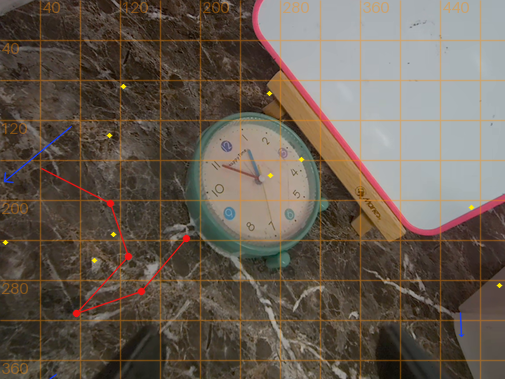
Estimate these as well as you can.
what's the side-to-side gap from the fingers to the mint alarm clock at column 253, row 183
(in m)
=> 0.016 m to the left
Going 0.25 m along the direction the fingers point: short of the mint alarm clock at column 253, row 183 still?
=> No
